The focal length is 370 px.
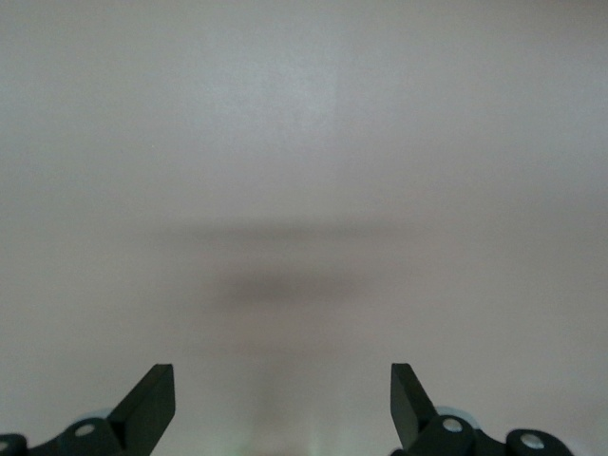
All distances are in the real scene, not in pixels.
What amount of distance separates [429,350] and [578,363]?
278 millimetres

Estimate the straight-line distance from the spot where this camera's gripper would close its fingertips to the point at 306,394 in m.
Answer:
0.534

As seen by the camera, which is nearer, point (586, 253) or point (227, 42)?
point (227, 42)

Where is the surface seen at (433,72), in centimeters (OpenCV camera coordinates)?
(18.6, -23.5, 53.8)

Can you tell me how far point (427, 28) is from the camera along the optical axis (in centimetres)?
52.4

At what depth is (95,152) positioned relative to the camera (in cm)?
54.3

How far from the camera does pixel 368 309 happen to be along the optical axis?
616 millimetres

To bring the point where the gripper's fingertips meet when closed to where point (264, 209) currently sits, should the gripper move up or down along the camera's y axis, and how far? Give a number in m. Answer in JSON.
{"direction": "up", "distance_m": 0.097}

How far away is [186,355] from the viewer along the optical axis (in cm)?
62.1

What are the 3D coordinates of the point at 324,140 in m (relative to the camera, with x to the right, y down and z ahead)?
(0.026, -0.138, 0.553)

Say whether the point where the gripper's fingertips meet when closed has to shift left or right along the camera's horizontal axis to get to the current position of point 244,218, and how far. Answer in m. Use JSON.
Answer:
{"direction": "left", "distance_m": 0.087}

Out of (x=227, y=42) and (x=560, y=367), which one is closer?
(x=227, y=42)

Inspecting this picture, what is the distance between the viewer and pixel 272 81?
532 mm

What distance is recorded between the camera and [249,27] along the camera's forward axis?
20.24 inches

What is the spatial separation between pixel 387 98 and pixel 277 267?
1.011 feet

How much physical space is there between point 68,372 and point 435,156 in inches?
27.61

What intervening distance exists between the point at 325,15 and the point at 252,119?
177mm

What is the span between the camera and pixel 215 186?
0.561m

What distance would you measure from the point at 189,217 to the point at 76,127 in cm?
20.5

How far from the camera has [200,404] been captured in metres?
0.643

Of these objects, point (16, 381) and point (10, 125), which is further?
point (16, 381)

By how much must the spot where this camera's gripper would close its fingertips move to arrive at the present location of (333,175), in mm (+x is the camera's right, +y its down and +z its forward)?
(52, -149, 401)

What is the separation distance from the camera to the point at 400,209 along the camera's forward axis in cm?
58.2

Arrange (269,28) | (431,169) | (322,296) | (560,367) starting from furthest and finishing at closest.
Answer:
(560,367)
(322,296)
(431,169)
(269,28)

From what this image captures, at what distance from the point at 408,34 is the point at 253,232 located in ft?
1.215

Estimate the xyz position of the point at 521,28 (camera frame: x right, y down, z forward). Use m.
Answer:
(0.311, -0.296, 0.530)

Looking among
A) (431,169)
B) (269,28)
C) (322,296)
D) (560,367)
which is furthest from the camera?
(560,367)
